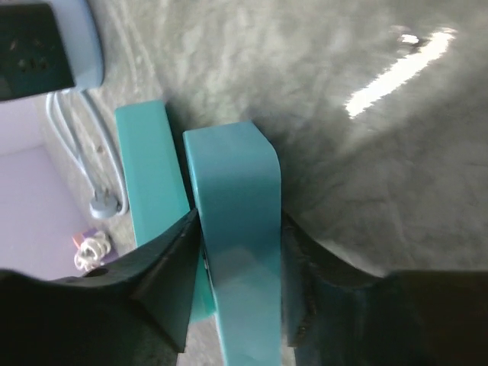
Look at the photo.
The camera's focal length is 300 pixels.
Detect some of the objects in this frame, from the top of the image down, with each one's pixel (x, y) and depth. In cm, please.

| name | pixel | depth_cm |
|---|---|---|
| coiled white cable | [104, 205] | 40.8 |
| white power cable | [92, 250] | 56.0 |

